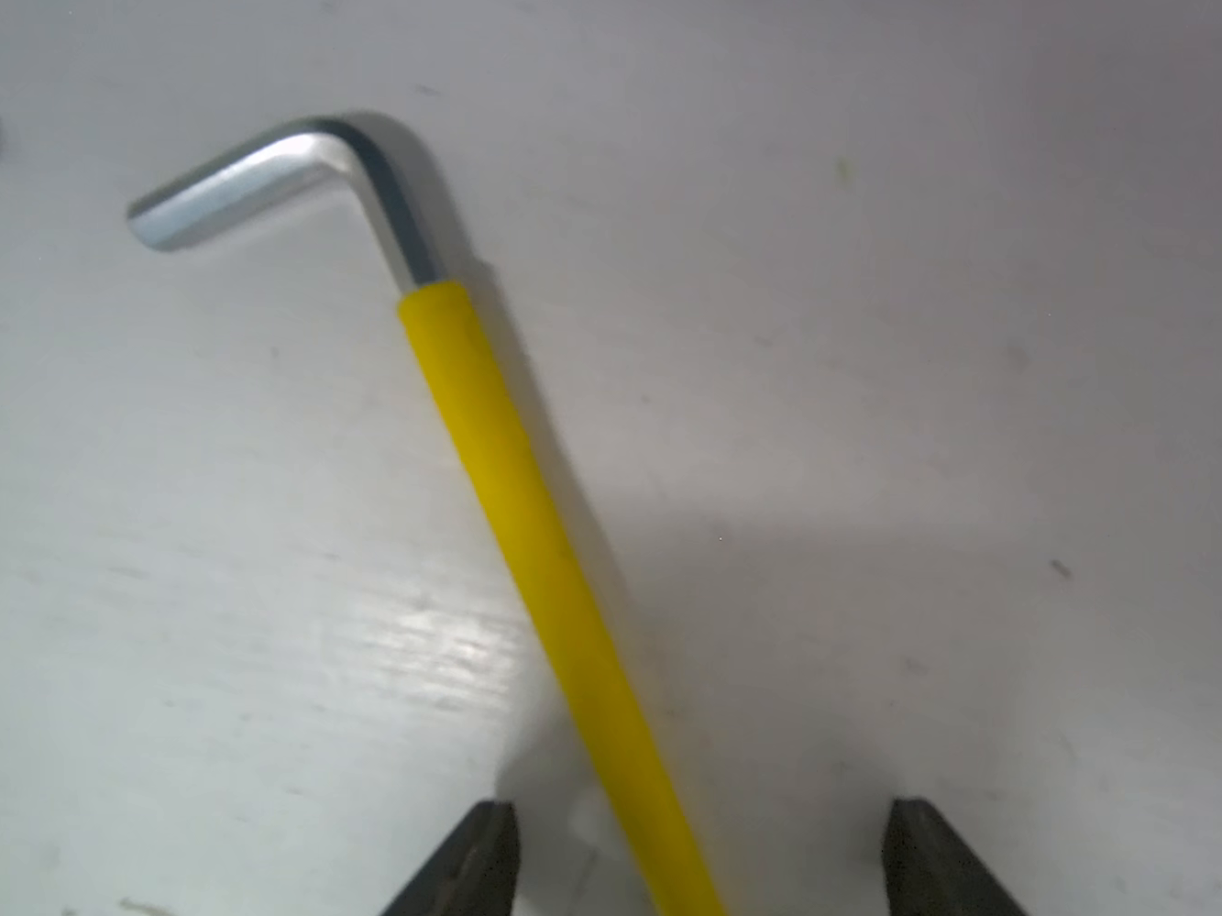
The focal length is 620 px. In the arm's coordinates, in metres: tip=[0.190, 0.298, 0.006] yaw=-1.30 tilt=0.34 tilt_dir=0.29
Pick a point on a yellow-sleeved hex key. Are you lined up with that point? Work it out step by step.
Yellow-sleeved hex key: pixel (527, 526)
Where the gripper would land: (689, 836)
Error right in the image ~ -0.022 m
Error up in the image ~ 0.045 m
Image right, in the arm's axes = (cos(yaw), sin(yaw)) = (cos(-1.30), sin(-1.30)) = (0.267, -0.964)
Image up, in the arm's axes = (-sin(yaw), cos(yaw)) = (0.964, 0.267)
Move = error right * image right + error up * image up = -0.022 * (0.267, -0.964) + 0.045 * (0.964, 0.267) = (0.038, 0.033) m
Goal = tip + move = (0.190, 0.298) + (0.038, 0.033) = (0.228, 0.331) m
Length of the move = sqrt(0.038**2 + 0.033**2) = 0.050 m
Lined up (within 0.02 m)? 0.050 >= 0.02, so no
